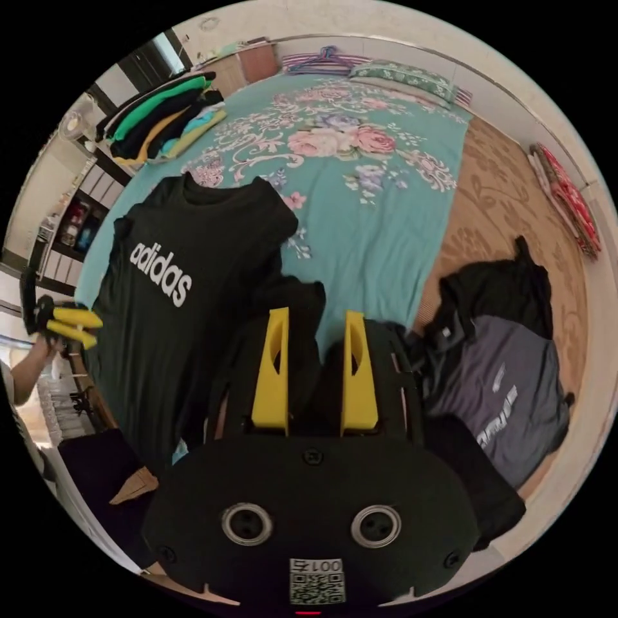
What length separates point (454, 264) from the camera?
0.835ft

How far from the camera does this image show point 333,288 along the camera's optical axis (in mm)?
267

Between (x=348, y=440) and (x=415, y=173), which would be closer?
(x=348, y=440)

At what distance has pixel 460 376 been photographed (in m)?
0.20

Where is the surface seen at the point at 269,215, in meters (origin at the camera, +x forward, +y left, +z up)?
(0.284, 0.072, 0.171)

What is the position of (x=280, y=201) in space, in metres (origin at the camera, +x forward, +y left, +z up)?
(0.293, 0.056, 0.206)

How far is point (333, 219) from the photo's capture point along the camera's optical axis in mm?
283

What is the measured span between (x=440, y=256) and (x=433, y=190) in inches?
6.52

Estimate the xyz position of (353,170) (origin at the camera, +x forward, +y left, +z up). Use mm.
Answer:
(296, -88, 293)

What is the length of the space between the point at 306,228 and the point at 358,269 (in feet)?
0.37

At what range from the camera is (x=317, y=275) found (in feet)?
0.90

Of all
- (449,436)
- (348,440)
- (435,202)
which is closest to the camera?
(348,440)

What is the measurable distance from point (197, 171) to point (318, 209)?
0.41 m

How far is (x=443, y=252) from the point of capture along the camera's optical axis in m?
0.26

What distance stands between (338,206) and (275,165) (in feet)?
0.64

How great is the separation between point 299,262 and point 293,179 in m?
0.19

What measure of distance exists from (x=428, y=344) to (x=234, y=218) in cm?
38.9

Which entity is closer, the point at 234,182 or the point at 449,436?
the point at 449,436

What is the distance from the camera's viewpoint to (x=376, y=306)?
25.5 centimetres

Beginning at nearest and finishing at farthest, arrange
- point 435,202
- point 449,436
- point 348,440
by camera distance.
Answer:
1. point 348,440
2. point 449,436
3. point 435,202

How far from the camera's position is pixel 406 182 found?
0.28 m

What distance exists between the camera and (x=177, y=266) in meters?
0.29

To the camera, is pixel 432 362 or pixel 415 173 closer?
pixel 432 362
